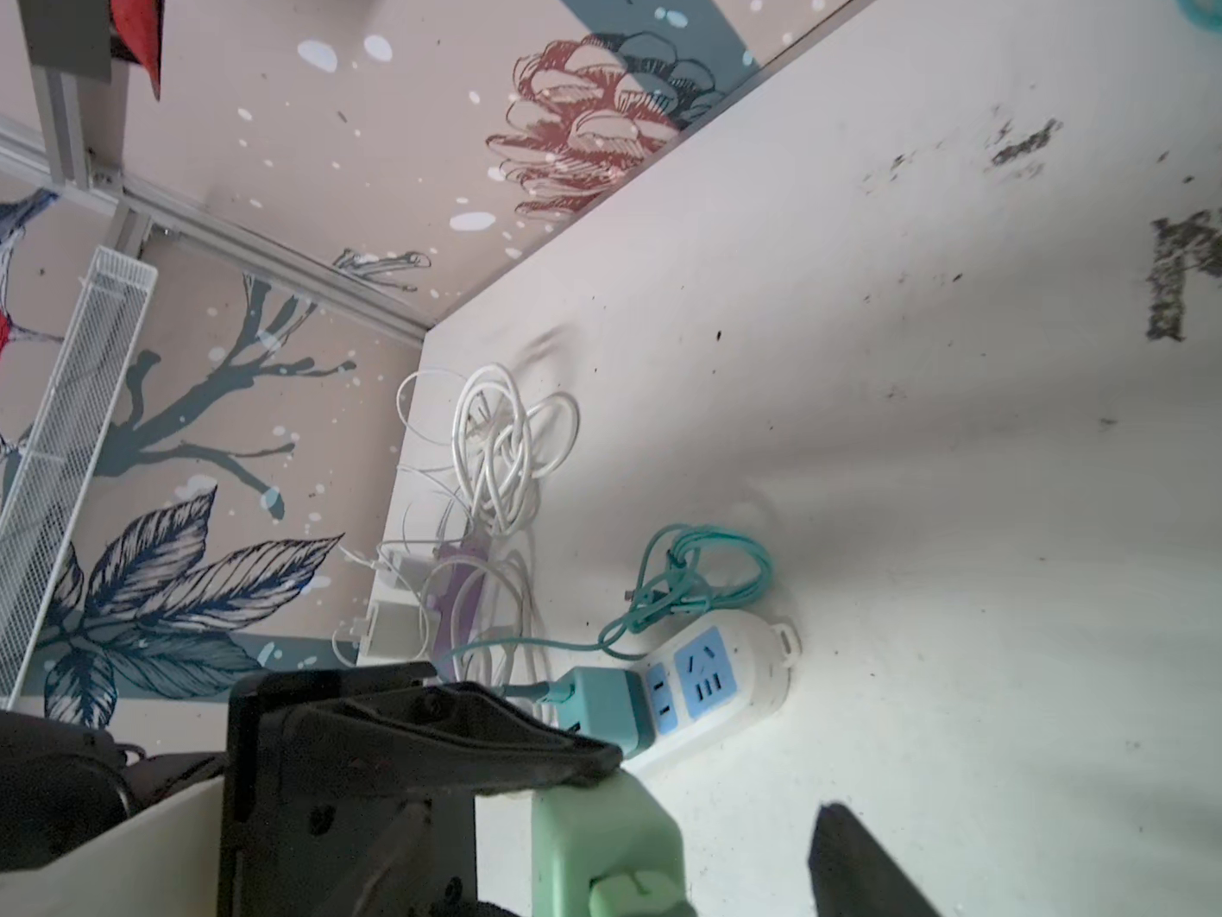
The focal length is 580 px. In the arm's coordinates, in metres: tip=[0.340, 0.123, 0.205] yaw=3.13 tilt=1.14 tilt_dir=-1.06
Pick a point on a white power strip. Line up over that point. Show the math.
White power strip: pixel (715, 680)
Going straight down, the gripper lands at: (1007, 807)
Offset right in the image ~ -0.109 m
Offset up in the image ~ 0.053 m
Image right, in the arm's axes = (cos(yaw), sin(yaw)) = (cos(3.13), sin(3.13)) = (-1.000, 0.012)
Image up, in the arm's axes = (-sin(yaw), cos(yaw)) = (-0.012, -1.000)
Move = offset right * image right + offset up * image up = -0.109 * (-1.000, 0.012) + 0.053 * (-0.012, -1.000) = (0.108, -0.054) m
Target = tip + move = (0.340, 0.123) + (0.108, -0.054) = (0.448, 0.069) m
Length of the move = sqrt(0.108**2 + (-0.054)**2) = 0.121 m
Already lined up (within 0.02 m)? 0.121 >= 0.02, so no
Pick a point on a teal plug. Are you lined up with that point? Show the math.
Teal plug: pixel (597, 703)
Going straight down, the gripper lands at: (1007, 807)
Offset right in the image ~ -0.161 m
Offset up in the image ~ 0.045 m
Image right, in the arm's axes = (cos(yaw), sin(yaw)) = (cos(3.13), sin(3.13)) = (-1.000, 0.012)
Image up, in the arm's axes = (-sin(yaw), cos(yaw)) = (-0.012, -1.000)
Move = offset right * image right + offset up * image up = -0.161 * (-1.000, 0.012) + 0.045 * (-0.012, -1.000) = (0.160, -0.047) m
Target = tip + move = (0.340, 0.123) + (0.160, -0.047) = (0.500, 0.076) m
Length of the move = sqrt(0.160**2 + (-0.047)**2) = 0.167 m
Lined up (within 0.02 m)? 0.167 >= 0.02, so no
